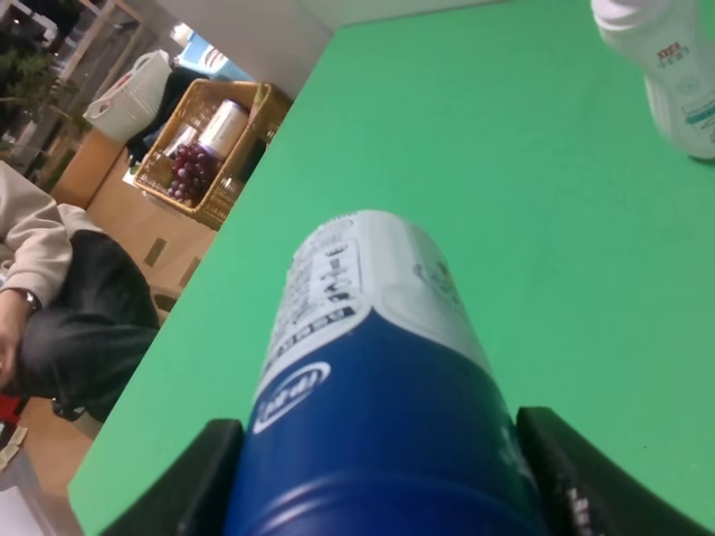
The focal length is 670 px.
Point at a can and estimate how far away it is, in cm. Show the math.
Location: (221, 133)
Edge pixels: (209, 153), (240, 106)
Size in pixels = √((240 - 209)² + (153 - 106)²) = 56 px
Actual size ≈ 11.9 cm
Distance from the camera = focal length · actual size / size in pixels = 670 · 11.9 / 56 = 142.4 cm
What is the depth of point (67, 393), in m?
1.17
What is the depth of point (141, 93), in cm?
162.1
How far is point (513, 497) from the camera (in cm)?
8.7
